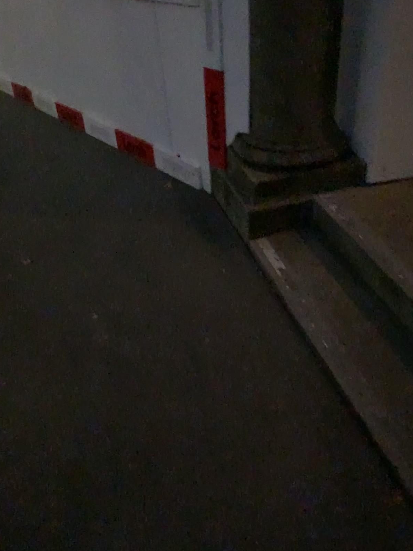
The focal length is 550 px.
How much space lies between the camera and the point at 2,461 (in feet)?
5.65

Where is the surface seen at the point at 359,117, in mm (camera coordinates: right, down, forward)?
(745, -769, 2660)

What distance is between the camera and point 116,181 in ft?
11.5

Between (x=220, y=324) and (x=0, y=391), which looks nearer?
(x=0, y=391)

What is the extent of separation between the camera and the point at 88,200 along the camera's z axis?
3.30 m

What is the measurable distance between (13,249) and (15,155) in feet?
4.75

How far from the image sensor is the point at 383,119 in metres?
2.46

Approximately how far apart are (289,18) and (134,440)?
5.87ft

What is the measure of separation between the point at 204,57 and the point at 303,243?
1.08 metres

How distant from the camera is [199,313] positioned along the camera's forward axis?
227 cm

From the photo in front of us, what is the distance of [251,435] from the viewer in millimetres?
1723

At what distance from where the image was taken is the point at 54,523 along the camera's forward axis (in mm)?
1524

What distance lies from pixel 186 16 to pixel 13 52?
2.80m

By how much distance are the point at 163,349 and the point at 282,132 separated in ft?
3.85

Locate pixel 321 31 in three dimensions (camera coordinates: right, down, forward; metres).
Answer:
(0.48, -1.03, 2.32)

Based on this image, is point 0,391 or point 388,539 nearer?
point 388,539

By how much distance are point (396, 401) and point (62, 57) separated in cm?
366

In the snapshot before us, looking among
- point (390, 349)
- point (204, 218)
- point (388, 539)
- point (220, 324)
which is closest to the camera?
point (388, 539)

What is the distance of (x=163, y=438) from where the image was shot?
68.6 inches

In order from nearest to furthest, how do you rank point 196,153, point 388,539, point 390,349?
point 388,539, point 390,349, point 196,153

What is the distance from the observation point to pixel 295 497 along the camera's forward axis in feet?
5.02

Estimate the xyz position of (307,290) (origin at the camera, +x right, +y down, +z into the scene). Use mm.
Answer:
(422, 62, 2269)

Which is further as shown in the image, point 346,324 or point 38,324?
point 38,324
